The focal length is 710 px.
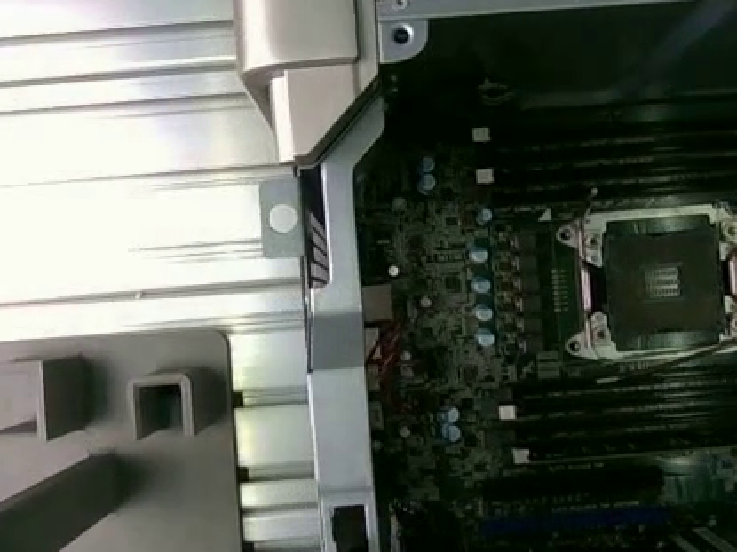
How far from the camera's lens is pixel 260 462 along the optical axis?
36.8cm

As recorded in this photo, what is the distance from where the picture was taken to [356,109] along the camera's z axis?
215 millimetres

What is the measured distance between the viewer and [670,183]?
0.35 metres

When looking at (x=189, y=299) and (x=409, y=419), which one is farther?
(x=189, y=299)

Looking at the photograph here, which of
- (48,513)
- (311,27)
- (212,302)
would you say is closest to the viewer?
(311,27)

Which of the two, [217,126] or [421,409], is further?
[217,126]

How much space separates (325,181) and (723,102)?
241 mm

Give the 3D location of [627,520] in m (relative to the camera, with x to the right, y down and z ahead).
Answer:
(0.126, 0.119, 0.334)

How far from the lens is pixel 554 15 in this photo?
0.21m

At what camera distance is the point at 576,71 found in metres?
0.31

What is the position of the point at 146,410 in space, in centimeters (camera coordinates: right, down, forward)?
(-10.7, 6.5, 33.7)

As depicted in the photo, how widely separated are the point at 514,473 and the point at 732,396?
0.12 meters

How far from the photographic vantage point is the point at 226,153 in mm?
376

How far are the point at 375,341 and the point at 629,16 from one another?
0.17 m

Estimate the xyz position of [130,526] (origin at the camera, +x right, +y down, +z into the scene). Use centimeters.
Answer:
(-12.4, 13.1, 36.5)

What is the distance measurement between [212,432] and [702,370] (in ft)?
0.83

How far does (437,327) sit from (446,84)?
0.386 ft

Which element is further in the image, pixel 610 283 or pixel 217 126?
pixel 217 126

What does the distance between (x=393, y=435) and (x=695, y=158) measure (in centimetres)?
20.6

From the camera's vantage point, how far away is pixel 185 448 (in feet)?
1.20

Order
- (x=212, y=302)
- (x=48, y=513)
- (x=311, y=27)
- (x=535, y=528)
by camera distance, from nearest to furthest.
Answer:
(x=311, y=27) → (x=48, y=513) → (x=535, y=528) → (x=212, y=302)

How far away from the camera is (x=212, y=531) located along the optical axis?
1.193 feet

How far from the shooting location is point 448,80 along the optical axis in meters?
0.30
